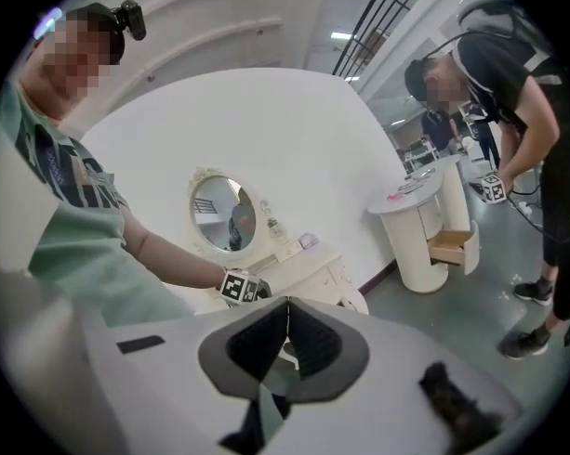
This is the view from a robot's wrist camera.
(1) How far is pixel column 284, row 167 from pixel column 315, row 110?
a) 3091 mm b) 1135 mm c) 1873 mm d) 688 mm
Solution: d
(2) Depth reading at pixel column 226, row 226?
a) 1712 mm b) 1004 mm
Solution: b
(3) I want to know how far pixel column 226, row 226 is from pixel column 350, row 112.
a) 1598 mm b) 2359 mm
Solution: a
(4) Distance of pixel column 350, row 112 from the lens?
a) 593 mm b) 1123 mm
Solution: b
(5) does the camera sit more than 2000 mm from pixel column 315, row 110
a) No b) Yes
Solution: a
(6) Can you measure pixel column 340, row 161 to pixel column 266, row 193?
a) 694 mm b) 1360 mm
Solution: a
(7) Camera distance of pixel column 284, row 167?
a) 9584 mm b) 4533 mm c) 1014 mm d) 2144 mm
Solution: c
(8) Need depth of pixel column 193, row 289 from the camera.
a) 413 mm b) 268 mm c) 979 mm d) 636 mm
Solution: c
